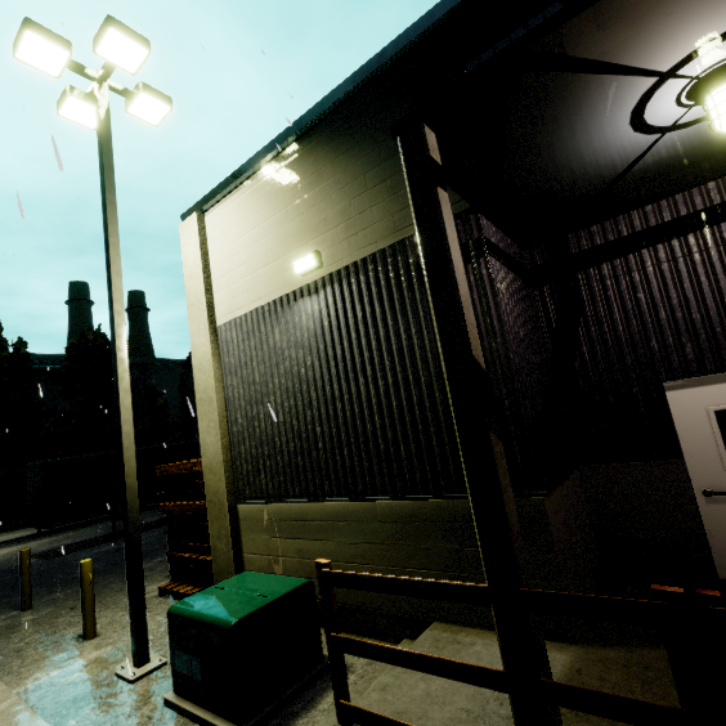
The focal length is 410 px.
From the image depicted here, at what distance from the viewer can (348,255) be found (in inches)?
248

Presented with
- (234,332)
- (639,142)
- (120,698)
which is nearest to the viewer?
(639,142)

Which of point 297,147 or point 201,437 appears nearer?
point 297,147

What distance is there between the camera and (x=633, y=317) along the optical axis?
19.3ft

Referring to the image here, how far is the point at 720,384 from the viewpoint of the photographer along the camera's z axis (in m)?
5.41

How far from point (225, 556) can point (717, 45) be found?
9016 mm

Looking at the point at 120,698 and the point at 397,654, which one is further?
the point at 120,698

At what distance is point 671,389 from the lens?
224 inches

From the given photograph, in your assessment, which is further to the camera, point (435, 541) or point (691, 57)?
point (435, 541)

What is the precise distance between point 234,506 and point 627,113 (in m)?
7.89

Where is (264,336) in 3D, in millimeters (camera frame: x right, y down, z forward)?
(-1808, -486, 7369)

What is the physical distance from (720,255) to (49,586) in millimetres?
16183

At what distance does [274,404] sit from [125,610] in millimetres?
5657

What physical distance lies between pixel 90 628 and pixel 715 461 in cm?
1009

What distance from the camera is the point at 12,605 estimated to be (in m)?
9.79

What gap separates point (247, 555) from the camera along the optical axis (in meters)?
7.47

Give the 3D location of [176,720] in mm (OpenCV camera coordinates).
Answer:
(-2140, 4073, 4624)

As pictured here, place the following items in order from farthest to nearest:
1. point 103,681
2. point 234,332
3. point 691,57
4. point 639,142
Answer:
point 234,332
point 103,681
point 639,142
point 691,57

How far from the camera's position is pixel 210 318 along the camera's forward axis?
8.15 m

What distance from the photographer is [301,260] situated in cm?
660

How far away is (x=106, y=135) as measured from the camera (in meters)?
7.10

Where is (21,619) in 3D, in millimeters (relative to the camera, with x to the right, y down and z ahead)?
(-7501, 5605, 8685)

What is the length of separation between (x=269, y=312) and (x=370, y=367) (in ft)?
7.93
